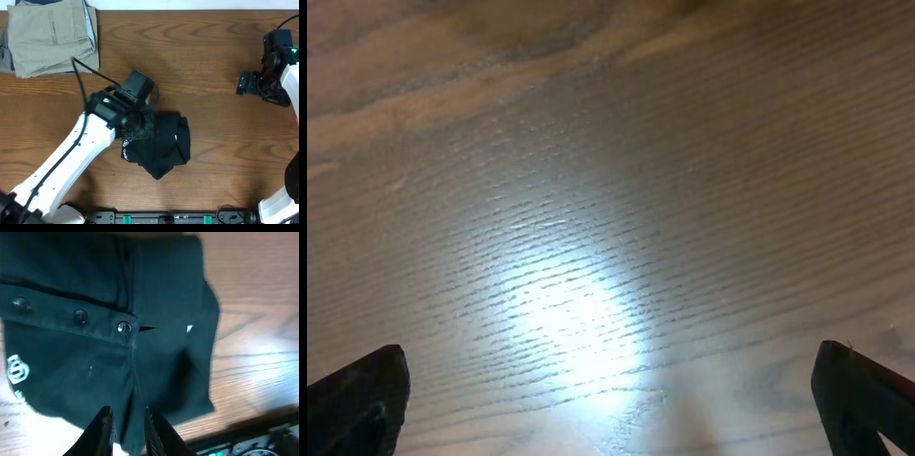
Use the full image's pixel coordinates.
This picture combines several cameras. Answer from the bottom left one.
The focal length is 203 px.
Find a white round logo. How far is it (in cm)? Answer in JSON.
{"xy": [16, 370], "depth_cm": 20.7}
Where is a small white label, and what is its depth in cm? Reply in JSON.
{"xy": [189, 328], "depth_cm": 25.6}
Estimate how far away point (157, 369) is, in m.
0.264
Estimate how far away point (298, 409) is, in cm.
40.1
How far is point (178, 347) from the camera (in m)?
0.262
